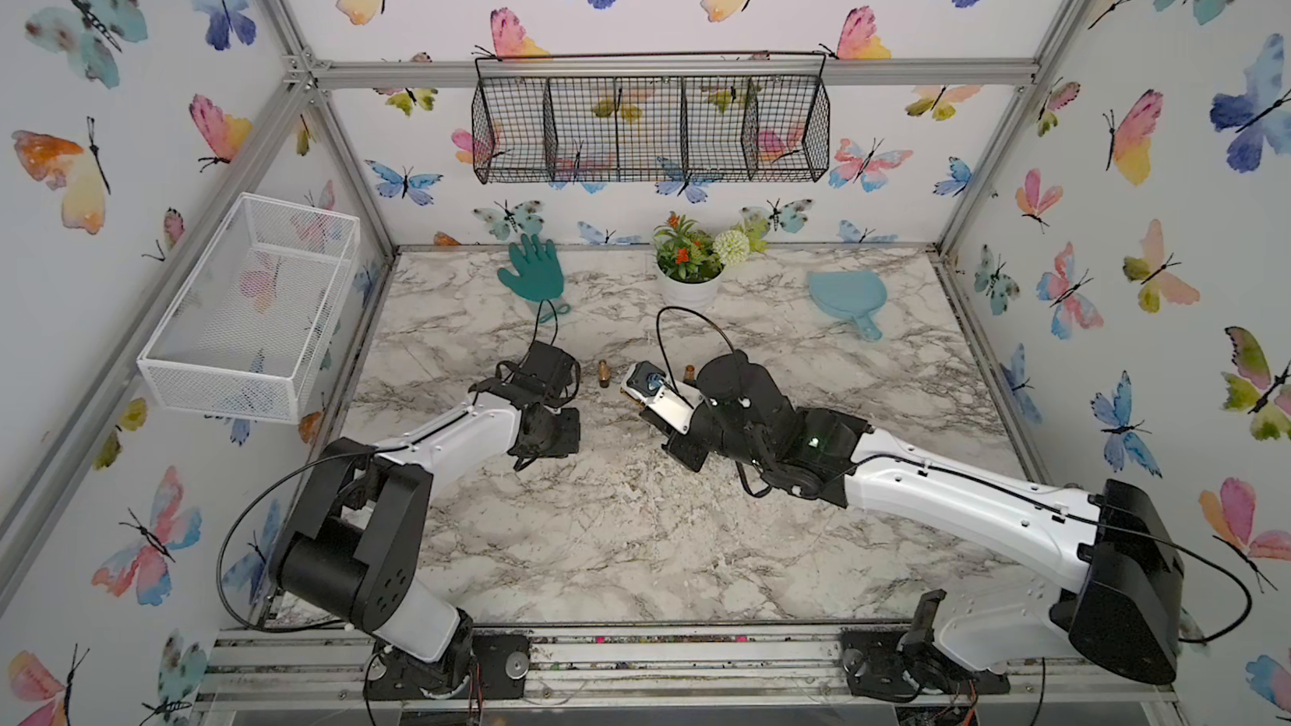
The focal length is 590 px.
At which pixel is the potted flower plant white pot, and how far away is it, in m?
(691, 262), 1.006 m
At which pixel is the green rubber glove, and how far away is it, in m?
(537, 278), 1.189 m
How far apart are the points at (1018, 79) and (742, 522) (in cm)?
83.7
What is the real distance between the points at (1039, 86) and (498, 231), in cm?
101.8
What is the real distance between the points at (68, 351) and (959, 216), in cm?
138.0
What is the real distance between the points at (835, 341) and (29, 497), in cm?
106.3
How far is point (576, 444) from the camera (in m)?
0.83
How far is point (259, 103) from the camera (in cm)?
88.6
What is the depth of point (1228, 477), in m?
0.66
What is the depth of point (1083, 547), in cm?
42.5
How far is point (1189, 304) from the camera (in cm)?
71.3
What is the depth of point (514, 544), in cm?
85.8
